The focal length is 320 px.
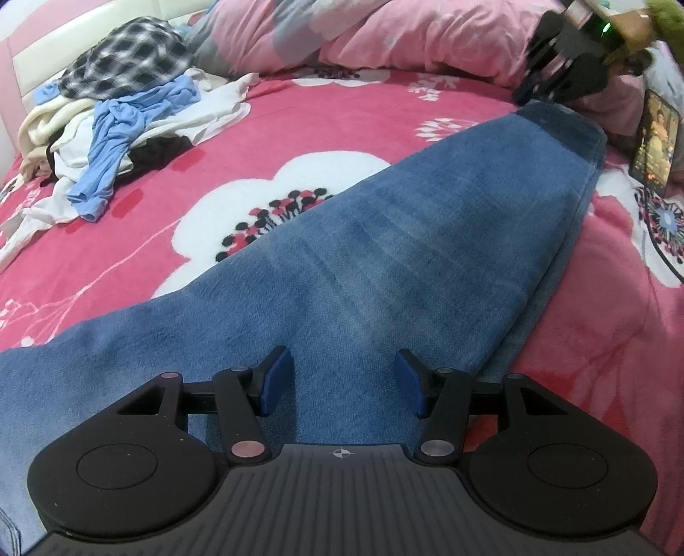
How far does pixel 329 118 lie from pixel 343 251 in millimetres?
250

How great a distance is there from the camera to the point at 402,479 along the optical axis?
0.051 m

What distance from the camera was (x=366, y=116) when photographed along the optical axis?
0.352 m

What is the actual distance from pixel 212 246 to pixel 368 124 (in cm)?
22.8

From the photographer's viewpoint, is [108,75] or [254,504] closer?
[254,504]

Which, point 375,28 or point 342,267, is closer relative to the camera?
point 342,267

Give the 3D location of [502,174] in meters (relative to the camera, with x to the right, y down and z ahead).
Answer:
(0.137, -0.091, 0.241)

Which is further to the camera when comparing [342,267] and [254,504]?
[342,267]

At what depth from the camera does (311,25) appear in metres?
0.397

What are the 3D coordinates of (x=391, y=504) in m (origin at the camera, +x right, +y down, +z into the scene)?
(0.008, 0.038, 0.045)

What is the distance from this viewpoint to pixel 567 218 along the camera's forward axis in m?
0.214

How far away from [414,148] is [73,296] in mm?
347

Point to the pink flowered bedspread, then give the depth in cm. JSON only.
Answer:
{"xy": [273, 128], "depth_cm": 35.4}

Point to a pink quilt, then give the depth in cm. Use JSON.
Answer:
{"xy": [384, 34], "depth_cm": 37.9}

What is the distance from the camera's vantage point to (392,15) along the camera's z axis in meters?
0.350

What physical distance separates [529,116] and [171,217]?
429 mm

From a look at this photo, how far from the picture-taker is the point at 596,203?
233 mm

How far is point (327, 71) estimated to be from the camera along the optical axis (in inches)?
19.73

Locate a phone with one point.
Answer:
[656, 141]

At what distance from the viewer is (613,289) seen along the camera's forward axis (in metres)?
0.176
